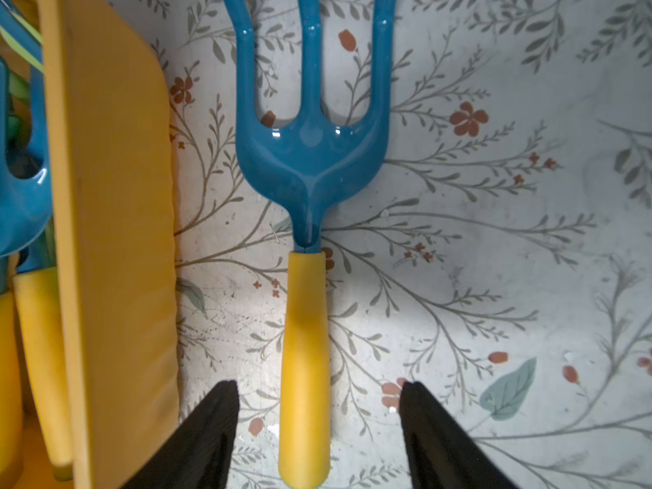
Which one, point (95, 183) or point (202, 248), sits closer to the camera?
point (95, 183)

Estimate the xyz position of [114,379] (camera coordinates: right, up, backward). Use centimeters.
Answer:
(-7.9, -4.7, -10.2)

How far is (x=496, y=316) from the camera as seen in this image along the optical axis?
13.2 centimetres

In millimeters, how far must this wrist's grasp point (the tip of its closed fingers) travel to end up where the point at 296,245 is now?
62

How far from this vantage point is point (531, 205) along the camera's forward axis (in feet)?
0.409

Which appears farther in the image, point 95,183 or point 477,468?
point 95,183

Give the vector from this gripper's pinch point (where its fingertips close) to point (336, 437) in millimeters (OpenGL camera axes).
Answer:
(6, -48, -53)

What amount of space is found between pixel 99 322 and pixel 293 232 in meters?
0.079

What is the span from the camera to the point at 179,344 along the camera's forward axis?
157mm

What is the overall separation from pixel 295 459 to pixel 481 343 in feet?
0.331

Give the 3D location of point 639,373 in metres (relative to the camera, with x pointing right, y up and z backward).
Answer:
(0.141, -0.054, -0.126)

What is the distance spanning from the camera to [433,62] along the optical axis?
12.4cm

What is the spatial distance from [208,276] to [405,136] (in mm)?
122

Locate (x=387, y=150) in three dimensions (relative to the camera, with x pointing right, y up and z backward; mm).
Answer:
(29, 42, -130)

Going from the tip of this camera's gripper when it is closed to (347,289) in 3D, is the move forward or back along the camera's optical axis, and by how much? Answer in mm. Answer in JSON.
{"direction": "forward", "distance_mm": 44}

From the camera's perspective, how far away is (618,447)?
0.428 ft

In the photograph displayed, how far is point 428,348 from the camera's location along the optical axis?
138 millimetres

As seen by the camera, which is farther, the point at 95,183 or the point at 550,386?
the point at 550,386

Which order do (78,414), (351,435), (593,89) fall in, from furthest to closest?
(351,435), (593,89), (78,414)

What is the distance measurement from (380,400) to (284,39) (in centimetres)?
17.5

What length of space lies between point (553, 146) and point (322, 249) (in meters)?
0.112

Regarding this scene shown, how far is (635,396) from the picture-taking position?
127 millimetres

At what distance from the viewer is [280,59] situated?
5.19 inches

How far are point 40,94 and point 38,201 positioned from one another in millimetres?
46

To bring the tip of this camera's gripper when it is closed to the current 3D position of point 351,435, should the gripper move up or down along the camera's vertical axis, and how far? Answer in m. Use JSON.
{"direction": "down", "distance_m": 0.046}

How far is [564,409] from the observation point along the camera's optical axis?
0.433 ft

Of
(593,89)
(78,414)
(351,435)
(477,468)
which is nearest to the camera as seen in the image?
(477,468)
